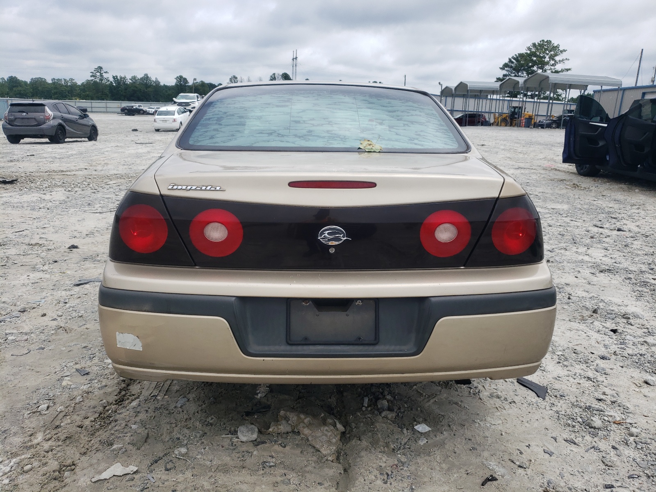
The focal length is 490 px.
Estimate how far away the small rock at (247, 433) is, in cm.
182.0
